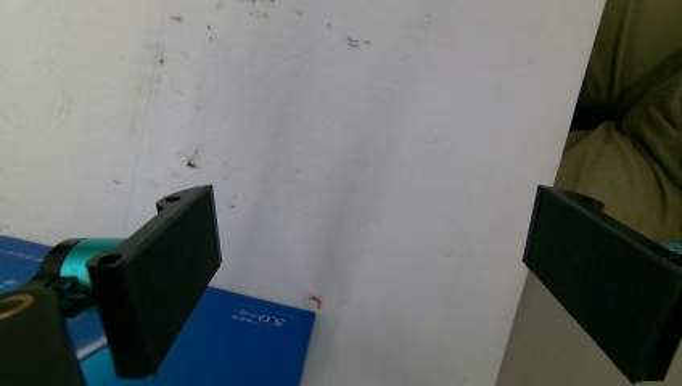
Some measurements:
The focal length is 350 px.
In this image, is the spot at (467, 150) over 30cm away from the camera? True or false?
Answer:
False
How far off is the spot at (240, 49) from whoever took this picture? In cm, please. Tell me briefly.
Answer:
The range from the camera to the spot at (240, 49) is 24.6cm.
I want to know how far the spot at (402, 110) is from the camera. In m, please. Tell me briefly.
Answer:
The spot at (402, 110) is at a depth of 0.247m.
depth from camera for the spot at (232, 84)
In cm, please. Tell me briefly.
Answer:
The estimated depth of the spot at (232, 84) from the camera is 24.8cm.
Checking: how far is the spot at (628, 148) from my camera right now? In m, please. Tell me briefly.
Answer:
Looking through the camera, the spot at (628, 148) is about 0.377m away.
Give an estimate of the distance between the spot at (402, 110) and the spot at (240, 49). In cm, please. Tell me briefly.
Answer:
A string stretched from the spot at (402, 110) to the spot at (240, 49) would measure 12.3cm.
